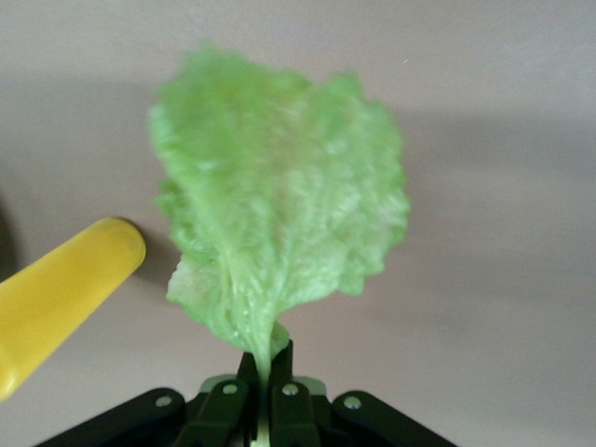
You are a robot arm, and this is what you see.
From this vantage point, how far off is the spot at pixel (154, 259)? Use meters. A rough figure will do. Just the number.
0.30
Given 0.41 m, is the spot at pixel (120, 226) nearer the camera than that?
Yes
